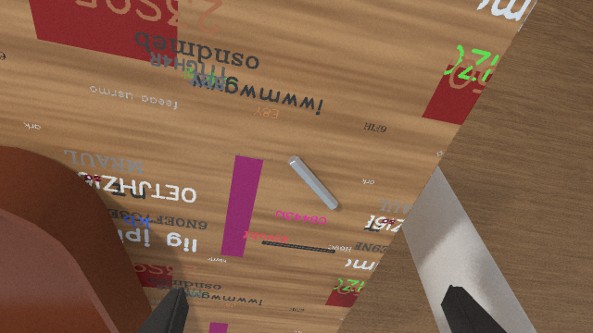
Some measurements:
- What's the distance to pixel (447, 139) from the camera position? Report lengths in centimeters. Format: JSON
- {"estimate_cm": 17.3}
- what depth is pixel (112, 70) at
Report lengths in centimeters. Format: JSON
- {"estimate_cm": 14.6}
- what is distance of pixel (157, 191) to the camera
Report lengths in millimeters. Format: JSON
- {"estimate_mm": 189}
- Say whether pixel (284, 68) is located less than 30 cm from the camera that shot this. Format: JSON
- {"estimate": true}
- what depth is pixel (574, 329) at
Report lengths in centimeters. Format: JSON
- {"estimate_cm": 161.4}
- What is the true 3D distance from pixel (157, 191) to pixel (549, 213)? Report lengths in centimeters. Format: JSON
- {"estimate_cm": 131.1}
